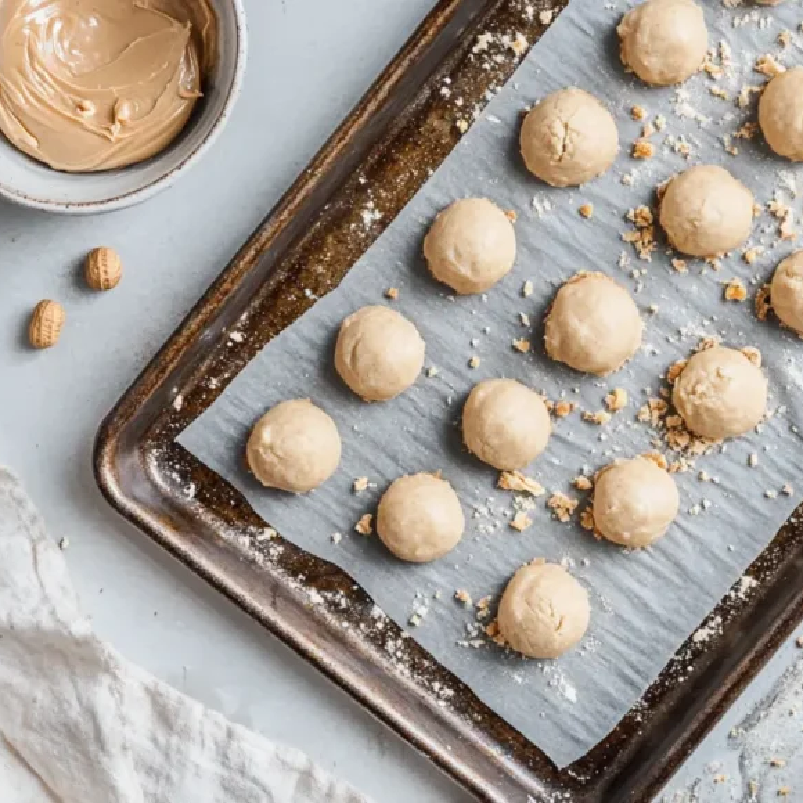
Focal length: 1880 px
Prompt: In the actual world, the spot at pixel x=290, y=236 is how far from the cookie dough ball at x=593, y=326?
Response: Around 0.096m.

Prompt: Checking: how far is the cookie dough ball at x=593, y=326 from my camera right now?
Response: Around 0.561m.

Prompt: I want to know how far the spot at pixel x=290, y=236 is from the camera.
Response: Around 0.570m.

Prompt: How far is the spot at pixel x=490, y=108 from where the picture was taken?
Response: Around 0.576m.

